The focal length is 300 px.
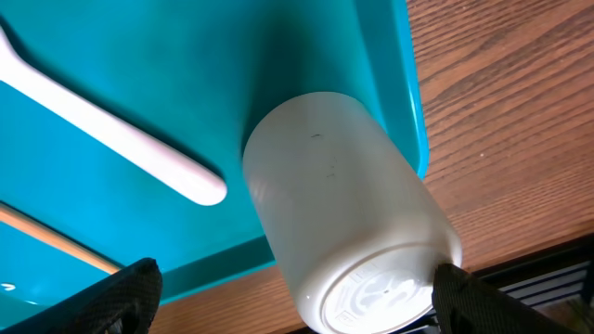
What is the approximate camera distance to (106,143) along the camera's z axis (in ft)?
0.455

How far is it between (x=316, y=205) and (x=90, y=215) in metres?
0.149

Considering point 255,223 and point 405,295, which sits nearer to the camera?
point 405,295

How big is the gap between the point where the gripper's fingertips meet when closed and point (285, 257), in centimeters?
0.8

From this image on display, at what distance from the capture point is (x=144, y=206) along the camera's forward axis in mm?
175

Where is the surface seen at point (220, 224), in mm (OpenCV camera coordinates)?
(-49, 35, 190)

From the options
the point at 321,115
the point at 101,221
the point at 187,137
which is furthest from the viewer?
the point at 101,221

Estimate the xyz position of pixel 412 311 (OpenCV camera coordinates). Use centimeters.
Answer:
(4.0, 5.0, 10.3)

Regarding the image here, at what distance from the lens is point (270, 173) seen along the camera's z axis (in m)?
0.123

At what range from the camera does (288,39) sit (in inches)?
5.11

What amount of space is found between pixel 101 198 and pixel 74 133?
0.042 m

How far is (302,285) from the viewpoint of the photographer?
9.1 cm

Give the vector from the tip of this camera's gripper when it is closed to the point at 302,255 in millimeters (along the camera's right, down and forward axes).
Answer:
(2, -6, -2)

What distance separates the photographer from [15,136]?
141mm

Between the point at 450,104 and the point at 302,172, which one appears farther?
the point at 450,104

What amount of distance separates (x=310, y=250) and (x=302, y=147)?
4.2 centimetres

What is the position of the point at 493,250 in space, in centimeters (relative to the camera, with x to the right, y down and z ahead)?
(16.2, 6.9, 24.8)

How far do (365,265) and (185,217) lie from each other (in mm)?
131

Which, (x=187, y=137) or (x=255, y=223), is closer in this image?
(x=187, y=137)

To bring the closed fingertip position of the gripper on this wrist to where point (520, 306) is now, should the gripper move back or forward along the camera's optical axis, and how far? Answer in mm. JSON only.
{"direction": "back", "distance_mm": 30}

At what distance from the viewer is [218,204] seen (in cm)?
18.0

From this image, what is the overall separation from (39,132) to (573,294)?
0.409m

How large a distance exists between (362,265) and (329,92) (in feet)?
0.288

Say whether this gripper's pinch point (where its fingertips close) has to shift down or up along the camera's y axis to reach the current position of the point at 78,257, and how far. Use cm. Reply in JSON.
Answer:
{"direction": "down", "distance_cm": 2.2}

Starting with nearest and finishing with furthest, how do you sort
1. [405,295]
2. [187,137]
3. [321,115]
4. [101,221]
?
[405,295]
[321,115]
[187,137]
[101,221]

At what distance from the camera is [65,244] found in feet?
0.591

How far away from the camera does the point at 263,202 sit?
0.405ft
